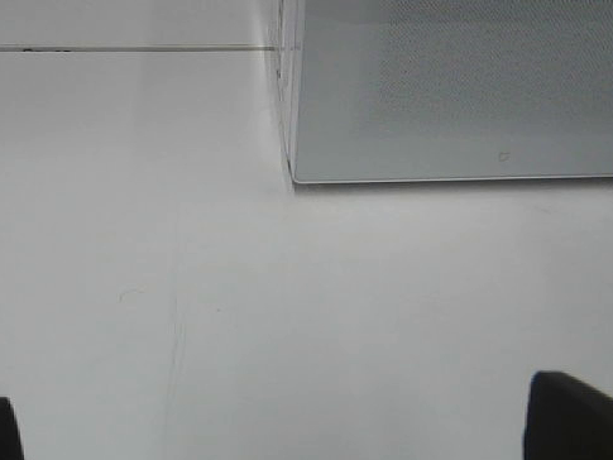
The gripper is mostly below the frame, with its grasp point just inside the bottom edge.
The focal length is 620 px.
Looking through the camera, the microwave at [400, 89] is about 0.477 m away.
In the eye-in-hand camera, the up/down gap between the gripper's aim and the microwave is 0.036 m up.
Horizontally, the microwave is offset from the gripper to the right.
